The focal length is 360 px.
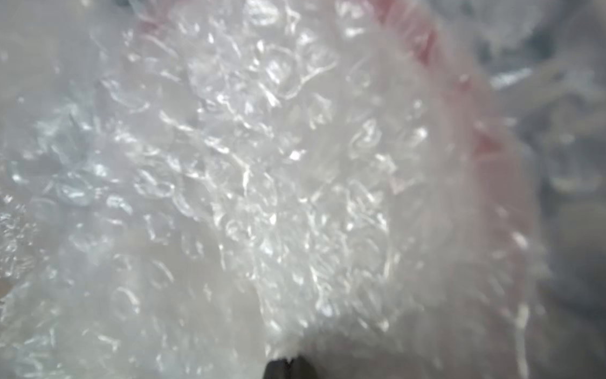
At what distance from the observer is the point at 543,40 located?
2.42 inches

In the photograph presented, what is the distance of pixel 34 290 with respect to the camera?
13.0 centimetres

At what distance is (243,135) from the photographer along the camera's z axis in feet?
0.30

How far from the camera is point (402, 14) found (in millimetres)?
71

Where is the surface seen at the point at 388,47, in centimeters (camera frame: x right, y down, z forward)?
(1.7, -2.6, 7.3)

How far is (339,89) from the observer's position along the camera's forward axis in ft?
0.26

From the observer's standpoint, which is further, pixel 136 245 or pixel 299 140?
pixel 136 245

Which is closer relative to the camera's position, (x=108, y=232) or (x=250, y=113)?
(x=250, y=113)

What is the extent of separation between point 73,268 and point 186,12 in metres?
0.09

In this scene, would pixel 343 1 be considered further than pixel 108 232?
No

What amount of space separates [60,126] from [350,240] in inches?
3.87

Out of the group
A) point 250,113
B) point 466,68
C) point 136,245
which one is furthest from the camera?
point 136,245

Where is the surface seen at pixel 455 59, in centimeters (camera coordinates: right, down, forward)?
(2.7, -2.2, 6.7)

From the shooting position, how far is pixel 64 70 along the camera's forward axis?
0.11 meters

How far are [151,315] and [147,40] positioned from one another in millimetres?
79

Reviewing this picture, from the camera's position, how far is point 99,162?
0.365 ft

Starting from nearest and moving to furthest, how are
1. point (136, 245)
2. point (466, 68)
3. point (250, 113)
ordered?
point (466, 68)
point (250, 113)
point (136, 245)

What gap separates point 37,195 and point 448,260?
0.13 m

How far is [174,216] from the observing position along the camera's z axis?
0.346 ft

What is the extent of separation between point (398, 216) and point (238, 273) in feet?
0.16

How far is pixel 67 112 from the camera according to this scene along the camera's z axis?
0.365ft

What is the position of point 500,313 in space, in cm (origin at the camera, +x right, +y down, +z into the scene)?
(3.8, 2.2, 7.3)

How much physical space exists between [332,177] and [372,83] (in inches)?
0.83
